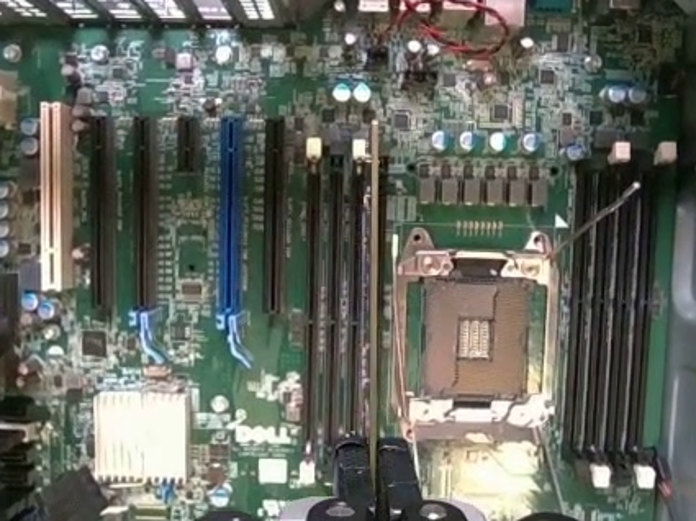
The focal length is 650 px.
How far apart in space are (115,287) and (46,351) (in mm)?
47

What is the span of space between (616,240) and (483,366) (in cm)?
8.5

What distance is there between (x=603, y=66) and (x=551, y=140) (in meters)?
0.041

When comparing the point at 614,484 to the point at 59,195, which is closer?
the point at 59,195

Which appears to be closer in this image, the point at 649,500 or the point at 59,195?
the point at 59,195

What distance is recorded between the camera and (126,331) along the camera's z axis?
0.305m

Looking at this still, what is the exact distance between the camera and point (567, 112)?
30.4cm

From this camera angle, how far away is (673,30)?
304mm

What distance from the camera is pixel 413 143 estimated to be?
303mm

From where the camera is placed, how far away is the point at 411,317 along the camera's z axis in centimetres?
30.7

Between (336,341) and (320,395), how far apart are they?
27 millimetres

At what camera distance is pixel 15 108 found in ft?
0.973

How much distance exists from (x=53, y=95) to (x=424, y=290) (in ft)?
0.650

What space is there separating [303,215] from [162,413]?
0.114 m

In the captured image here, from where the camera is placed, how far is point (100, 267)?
0.296m

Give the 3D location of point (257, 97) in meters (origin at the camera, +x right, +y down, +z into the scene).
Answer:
(-0.042, -0.076, 0.300)

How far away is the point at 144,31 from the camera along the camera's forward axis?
0.297 m

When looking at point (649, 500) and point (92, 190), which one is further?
point (649, 500)

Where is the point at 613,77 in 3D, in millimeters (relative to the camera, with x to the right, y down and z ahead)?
(122, -84, 304)

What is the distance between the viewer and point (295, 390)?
0.309 metres

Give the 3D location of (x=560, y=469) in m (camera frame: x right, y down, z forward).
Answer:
(0.102, 0.101, 0.313)
